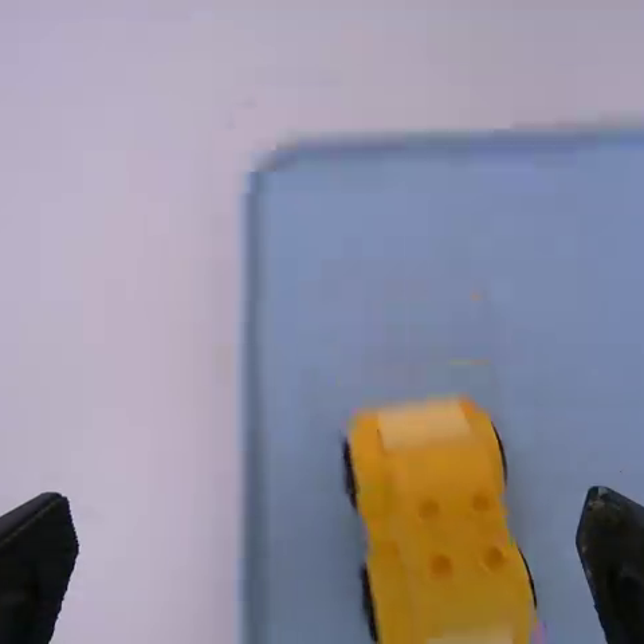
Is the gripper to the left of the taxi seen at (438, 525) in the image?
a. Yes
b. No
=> a
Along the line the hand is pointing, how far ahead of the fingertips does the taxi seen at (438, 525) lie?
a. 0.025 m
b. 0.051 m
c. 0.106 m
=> b
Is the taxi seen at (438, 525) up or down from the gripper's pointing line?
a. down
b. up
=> a
